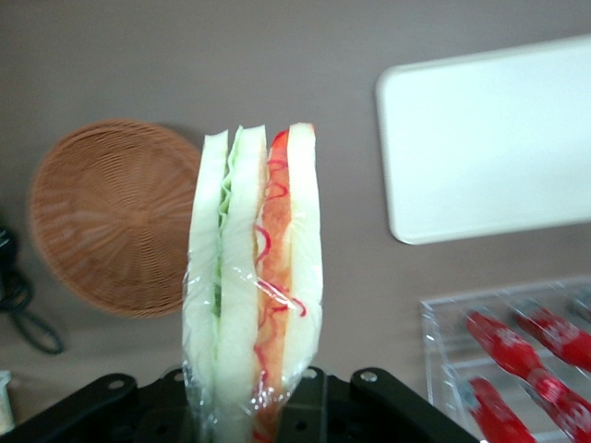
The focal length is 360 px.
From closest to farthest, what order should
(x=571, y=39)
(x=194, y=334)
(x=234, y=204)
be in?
(x=194, y=334) < (x=234, y=204) < (x=571, y=39)

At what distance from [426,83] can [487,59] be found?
0.301ft

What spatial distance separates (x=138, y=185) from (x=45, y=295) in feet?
0.859

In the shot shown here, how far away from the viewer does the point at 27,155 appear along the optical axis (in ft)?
1.798

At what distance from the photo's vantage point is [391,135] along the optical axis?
1.760ft

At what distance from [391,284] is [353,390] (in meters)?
0.506

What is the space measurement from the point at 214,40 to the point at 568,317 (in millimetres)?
724

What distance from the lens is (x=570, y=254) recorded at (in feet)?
1.908

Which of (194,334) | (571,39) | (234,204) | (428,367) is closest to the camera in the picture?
(194,334)

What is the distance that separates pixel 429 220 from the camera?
0.567 m

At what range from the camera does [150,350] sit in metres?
0.625

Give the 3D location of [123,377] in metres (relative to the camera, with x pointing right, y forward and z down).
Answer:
(-0.055, 0.113, 0.048)

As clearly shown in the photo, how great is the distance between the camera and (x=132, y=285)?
1.885 feet

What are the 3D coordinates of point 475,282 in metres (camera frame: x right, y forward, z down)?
(0.295, 0.594, 0.094)

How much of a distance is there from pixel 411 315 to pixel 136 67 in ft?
1.907

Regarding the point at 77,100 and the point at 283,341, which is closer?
the point at 283,341

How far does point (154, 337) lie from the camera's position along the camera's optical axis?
61.9cm

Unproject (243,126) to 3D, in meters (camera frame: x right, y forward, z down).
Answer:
(-0.082, 0.538, -0.150)

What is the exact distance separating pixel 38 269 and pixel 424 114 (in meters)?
0.666

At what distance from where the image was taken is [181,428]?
0.084 metres

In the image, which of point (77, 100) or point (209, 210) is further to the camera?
point (77, 100)

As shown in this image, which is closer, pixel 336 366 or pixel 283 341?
pixel 283 341

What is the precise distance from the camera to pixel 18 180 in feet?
1.826
